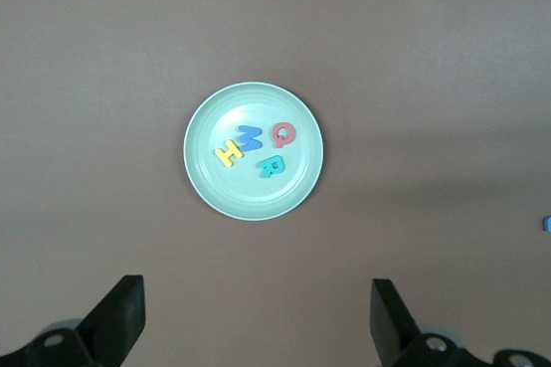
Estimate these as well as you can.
the depth at the mint green plate near 238,190 in cm?
About 57.5 cm
Is my end effector aligned on the mint green plate near 238,190 inside 3.5 cm? Yes or no?
No
